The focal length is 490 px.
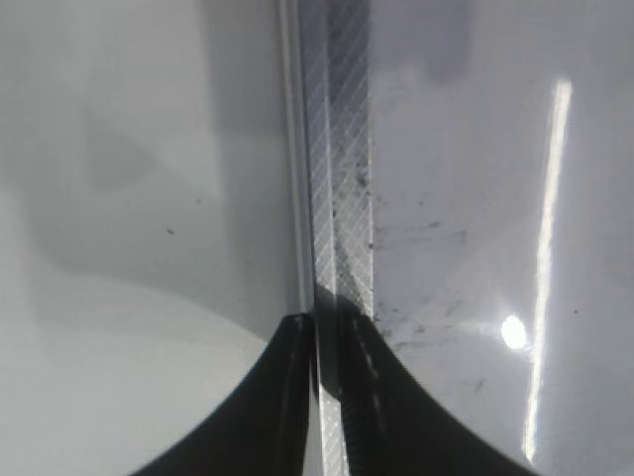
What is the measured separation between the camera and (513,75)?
0.112 m

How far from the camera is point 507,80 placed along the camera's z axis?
0.366ft

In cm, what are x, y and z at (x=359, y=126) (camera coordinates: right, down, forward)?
(0.9, -2.0, 10.5)

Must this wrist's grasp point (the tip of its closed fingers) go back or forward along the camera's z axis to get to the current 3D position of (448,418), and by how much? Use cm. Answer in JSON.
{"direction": "back", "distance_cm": 4.5}

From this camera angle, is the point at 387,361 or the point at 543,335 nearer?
the point at 387,361

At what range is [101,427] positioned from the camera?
0.119m

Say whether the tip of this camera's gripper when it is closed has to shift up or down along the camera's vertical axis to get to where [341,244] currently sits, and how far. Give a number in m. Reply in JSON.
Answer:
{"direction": "up", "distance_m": 0.030}

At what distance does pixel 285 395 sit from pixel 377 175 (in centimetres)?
5.2

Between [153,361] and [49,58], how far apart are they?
0.070 meters

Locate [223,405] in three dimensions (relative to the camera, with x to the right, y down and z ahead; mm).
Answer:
(-15, 30, 79)

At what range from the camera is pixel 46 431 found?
0.115 m

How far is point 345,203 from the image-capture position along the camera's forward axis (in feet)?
0.359

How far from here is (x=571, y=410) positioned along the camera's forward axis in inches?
6.01

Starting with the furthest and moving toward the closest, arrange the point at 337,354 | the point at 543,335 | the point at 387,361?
the point at 543,335
the point at 337,354
the point at 387,361

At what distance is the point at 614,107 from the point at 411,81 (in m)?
0.055

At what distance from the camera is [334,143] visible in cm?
10.5

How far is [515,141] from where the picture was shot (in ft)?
0.383

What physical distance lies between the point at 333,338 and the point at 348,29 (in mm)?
69

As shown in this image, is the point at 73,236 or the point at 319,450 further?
the point at 319,450

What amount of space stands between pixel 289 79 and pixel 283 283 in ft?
0.159

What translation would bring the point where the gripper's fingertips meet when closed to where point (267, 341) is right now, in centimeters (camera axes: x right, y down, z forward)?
(-1.5, -0.5, 0.5)

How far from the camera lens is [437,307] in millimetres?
126

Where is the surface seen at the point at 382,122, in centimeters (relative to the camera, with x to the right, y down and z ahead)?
(1.4, -2.2, 10.6)

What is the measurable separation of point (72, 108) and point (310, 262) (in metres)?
0.058

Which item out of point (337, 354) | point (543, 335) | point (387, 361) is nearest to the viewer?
point (387, 361)

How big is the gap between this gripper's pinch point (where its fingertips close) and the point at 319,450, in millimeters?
29
